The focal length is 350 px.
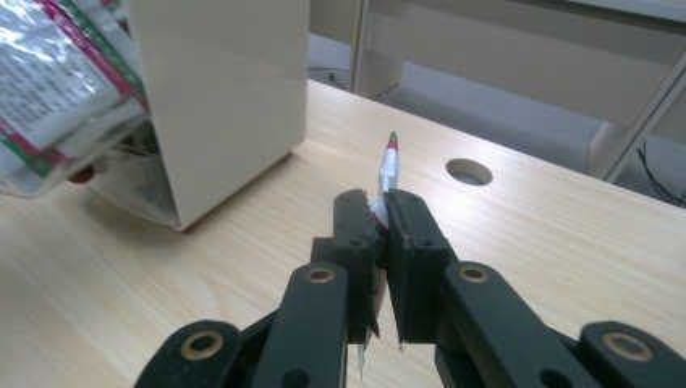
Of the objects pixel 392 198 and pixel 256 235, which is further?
pixel 256 235

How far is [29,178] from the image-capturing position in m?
0.153

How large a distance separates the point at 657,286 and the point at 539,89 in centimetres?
127.6

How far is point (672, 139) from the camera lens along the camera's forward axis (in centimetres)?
123.8

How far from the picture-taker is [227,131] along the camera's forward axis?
24.7cm

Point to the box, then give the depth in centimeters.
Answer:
(219, 89), 22.4 centimeters

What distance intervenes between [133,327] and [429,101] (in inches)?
78.95

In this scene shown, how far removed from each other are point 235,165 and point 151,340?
0.130 m

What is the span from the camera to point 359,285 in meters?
0.079

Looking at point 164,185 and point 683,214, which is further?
point 683,214

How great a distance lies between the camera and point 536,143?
5.736 feet

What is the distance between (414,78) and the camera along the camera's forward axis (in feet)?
7.282

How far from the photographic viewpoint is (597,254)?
294 millimetres

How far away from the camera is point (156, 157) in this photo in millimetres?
215

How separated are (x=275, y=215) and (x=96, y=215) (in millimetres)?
139

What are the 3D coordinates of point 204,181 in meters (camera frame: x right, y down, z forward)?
(-0.097, -0.008, 0.247)

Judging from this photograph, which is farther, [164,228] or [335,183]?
[335,183]

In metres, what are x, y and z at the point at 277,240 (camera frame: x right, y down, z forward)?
(-0.050, 0.036, 0.272)
